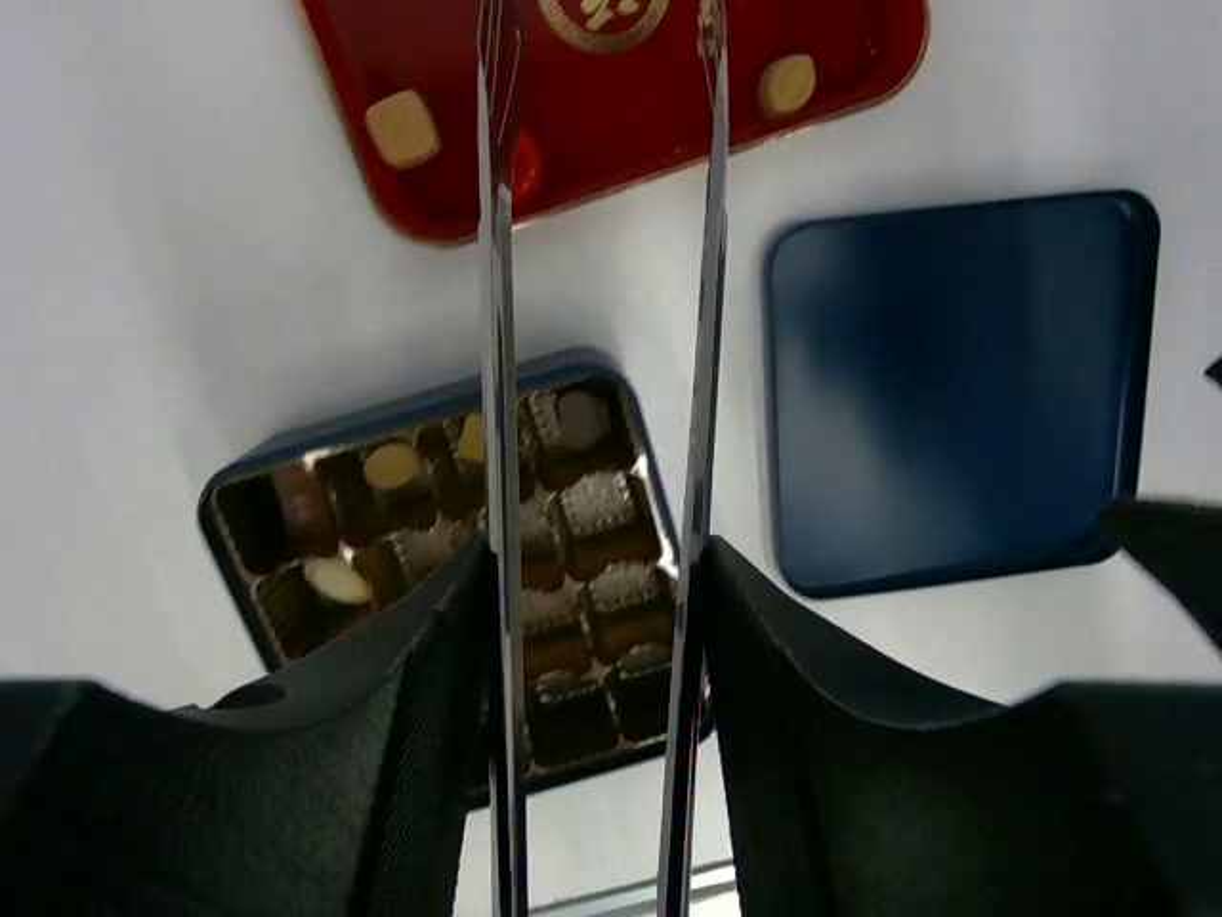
Roughly how far is the red tray at pixel (613, 106) from the tan round at pixel (329, 574) in the actual scene, in centimeters? Return JSON.
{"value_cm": 24.4}
How wide is the tan cube at pixel (401, 125) from the gripper's point of view, in centimeters? Return JSON.
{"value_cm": 2.6}
What depth does the camera see the red tray at, in centimeters? Return JSON.
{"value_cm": 31.7}
